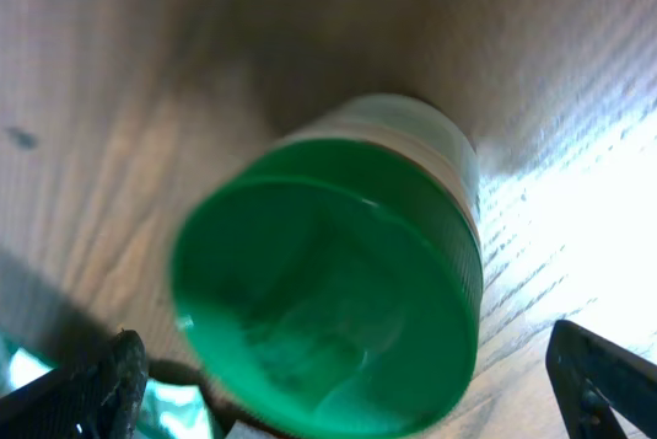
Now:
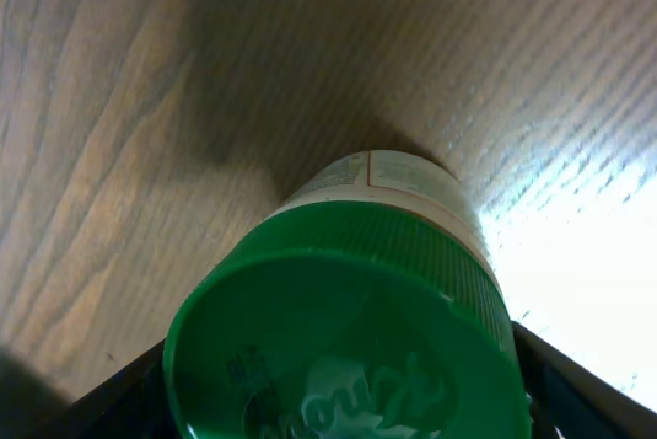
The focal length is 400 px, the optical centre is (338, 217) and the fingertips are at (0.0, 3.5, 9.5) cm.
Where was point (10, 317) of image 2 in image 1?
[70, 268]
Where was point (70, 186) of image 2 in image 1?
[113, 141]
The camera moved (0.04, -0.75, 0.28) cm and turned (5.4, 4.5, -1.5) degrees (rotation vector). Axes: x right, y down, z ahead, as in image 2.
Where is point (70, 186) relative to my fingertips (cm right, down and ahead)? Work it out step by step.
In image 1: (113, 141)
Lens distortion: small
Corrected for the turn = (113, 141) rotated by (-5.4, -4.5, 1.5) degrees = (75, 170)
Disparity in y = 170 - 186 = -16 px
Pixels from centre = 170 - 217 = -47 px
Depth = (focal length * move down - pixels from centre * move ahead) / disparity = (400 * (-0.75) - (-47) * 0.28) / (-16) = (-300 - (-13.16)) / (-16) = -286.84 / (-16) = 17.9 cm
Right of the camera: about -12.2 cm
Down from the camera: about -1.4 cm
Offset = (right, down, depth) - fingertips = (-12.2, -1.4, 17.9) - (0.0, 3.5, 9.5) = (-12.2, -4.9, 8.4) cm
Would closing now pinch that exact spot? no
